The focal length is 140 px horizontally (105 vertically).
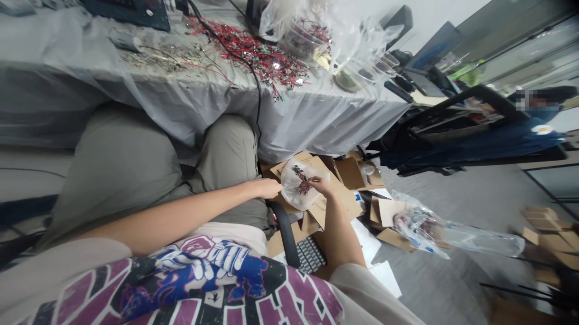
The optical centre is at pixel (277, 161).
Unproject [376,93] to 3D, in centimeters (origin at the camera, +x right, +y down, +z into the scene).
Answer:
(36.7, -33.4, 52.9)

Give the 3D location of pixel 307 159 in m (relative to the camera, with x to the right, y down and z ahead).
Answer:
(0.184, -0.017, 0.874)

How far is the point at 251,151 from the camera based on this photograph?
46.0cm

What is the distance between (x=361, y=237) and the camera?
1064 millimetres

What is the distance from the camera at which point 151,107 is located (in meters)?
0.30

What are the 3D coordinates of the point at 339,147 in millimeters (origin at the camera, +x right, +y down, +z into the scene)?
(386, -117, 880)

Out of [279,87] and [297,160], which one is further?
[297,160]

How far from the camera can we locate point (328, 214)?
48.2 centimetres

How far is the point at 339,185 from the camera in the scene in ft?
2.80

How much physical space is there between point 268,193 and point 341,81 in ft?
1.66

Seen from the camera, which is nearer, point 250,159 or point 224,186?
point 224,186

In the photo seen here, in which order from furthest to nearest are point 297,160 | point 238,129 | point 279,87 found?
point 297,160 → point 238,129 → point 279,87

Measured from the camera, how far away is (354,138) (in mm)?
817

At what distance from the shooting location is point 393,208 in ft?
3.81

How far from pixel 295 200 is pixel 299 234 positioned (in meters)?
0.31

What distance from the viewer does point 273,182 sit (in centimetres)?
42.9

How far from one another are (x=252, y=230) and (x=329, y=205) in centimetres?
29.2

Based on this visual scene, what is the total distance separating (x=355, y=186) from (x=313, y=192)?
0.52 meters

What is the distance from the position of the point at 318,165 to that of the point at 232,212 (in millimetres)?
641

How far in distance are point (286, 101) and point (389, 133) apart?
911 millimetres

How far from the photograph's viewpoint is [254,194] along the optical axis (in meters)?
0.35

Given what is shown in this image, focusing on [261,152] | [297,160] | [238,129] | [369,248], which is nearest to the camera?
[238,129]
